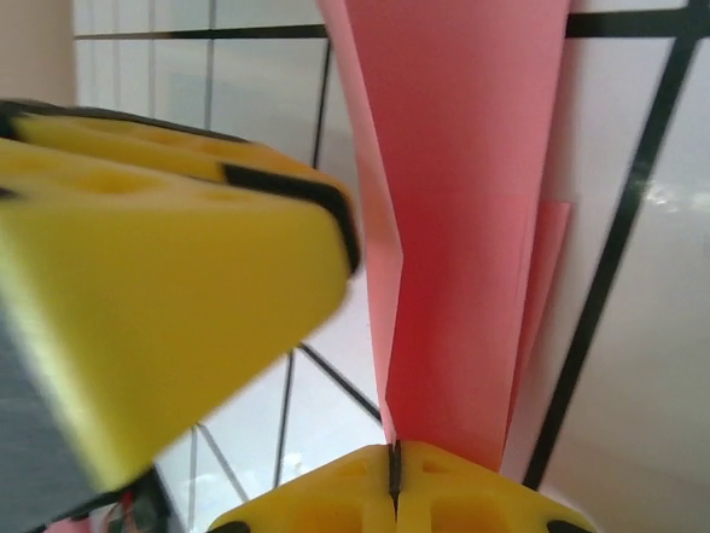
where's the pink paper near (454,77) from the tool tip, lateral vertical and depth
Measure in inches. right: 0.5 inches, up: 2.7 inches, forward: 1.5 inches
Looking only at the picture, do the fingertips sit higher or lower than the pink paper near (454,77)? lower
